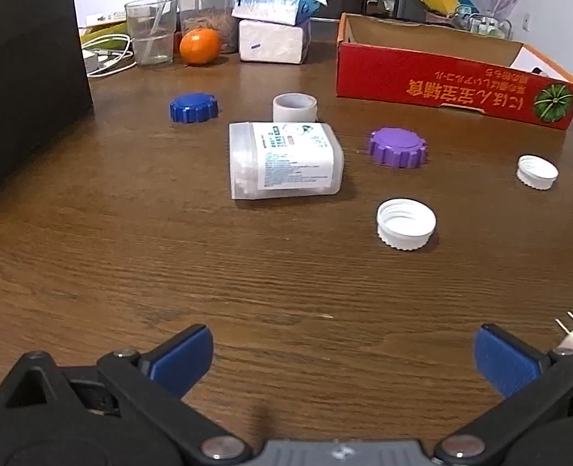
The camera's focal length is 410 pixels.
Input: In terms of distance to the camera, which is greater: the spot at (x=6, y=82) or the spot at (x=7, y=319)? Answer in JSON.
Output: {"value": "spot at (x=6, y=82)"}
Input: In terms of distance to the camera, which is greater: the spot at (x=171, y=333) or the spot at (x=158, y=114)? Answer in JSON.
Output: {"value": "spot at (x=158, y=114)"}
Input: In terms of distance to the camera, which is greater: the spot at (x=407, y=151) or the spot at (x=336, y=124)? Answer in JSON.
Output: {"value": "spot at (x=336, y=124)"}
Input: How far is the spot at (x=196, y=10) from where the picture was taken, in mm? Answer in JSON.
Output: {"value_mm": 602}
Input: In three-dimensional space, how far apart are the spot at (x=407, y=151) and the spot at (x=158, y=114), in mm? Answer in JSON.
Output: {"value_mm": 287}
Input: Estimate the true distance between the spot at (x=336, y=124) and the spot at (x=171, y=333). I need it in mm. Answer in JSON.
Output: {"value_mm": 292}
